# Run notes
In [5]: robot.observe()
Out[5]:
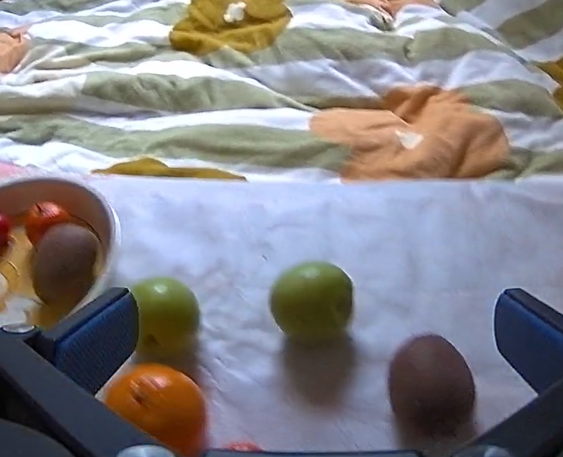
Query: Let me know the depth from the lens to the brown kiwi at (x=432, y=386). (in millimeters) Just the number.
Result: 306
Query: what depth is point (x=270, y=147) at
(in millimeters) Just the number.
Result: 799
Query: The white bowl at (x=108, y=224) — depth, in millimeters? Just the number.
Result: 432
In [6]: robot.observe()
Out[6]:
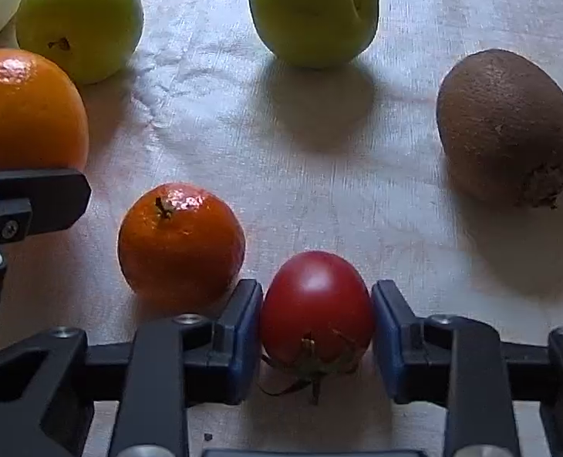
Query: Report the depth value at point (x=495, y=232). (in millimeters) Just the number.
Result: 185
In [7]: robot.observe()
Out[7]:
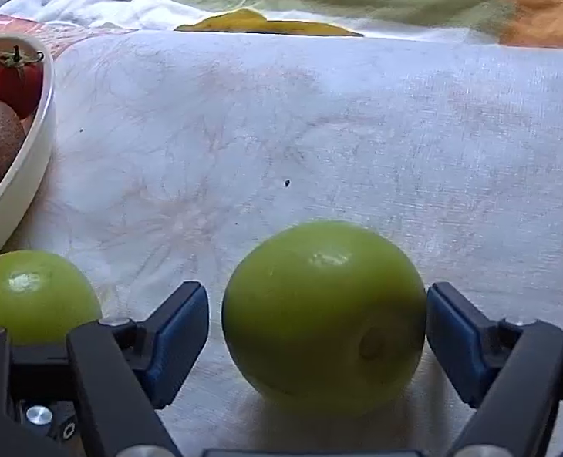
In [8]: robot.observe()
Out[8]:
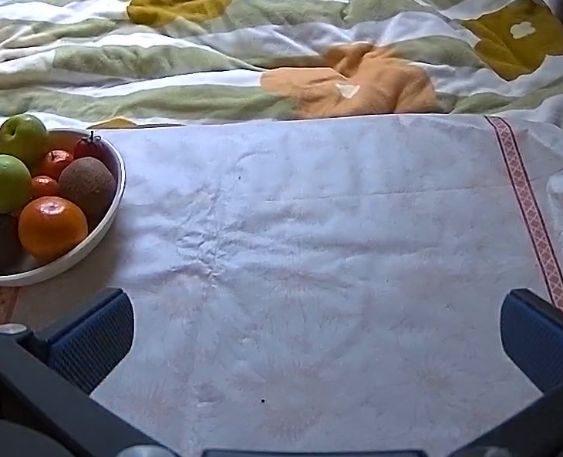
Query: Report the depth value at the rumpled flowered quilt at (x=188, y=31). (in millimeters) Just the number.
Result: 1055
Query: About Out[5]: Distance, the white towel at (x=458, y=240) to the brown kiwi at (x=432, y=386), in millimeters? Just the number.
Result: 152
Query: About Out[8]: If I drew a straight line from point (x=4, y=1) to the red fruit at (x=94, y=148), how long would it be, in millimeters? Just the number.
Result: 1003
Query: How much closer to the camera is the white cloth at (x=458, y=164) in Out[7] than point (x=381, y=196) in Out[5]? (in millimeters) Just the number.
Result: 270
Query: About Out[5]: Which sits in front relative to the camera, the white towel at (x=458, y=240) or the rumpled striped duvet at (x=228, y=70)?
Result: white towel
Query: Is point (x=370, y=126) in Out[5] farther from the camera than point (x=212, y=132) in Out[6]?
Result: yes
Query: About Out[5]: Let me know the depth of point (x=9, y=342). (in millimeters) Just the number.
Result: 90
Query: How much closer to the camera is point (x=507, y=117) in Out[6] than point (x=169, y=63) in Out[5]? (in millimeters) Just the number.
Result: 821
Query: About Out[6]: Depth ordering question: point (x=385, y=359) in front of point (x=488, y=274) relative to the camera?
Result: yes
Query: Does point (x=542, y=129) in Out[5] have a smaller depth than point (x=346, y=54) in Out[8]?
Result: yes
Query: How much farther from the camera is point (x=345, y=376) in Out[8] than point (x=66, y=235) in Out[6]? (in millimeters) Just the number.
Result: 214
